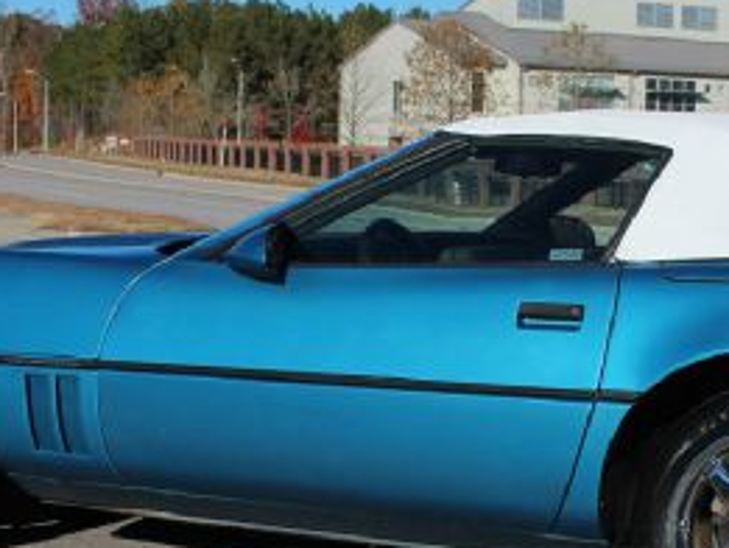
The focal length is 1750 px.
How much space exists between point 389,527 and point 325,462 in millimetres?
243

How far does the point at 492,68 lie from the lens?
57116mm

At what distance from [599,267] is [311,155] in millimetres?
58674

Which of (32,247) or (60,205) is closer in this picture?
(32,247)

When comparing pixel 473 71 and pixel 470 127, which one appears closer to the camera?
pixel 470 127

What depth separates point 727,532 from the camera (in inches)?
166

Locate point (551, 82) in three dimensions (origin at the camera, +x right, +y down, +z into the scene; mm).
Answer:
(6235, -6365, 58452)

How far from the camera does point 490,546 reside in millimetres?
4532

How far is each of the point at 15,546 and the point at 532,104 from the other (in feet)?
204

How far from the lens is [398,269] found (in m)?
4.71

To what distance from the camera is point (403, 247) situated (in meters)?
4.85

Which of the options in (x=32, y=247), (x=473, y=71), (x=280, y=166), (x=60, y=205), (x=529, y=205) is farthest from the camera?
(x=280, y=166)

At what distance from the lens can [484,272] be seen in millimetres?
4576

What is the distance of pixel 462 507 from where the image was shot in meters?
4.48

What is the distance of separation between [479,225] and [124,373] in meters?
1.06

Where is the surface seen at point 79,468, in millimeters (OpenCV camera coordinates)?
(-810, 555, 5055)

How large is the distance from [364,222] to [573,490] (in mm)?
1039

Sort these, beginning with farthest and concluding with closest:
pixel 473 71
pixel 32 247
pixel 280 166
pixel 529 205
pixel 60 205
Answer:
1. pixel 280 166
2. pixel 473 71
3. pixel 60 205
4. pixel 32 247
5. pixel 529 205

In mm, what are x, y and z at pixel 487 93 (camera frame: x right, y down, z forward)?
(4308, -6283, 61515)

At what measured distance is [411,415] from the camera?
4497 mm

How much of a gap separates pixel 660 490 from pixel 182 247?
183cm

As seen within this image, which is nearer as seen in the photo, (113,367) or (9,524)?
(113,367)

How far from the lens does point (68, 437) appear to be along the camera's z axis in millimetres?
5036
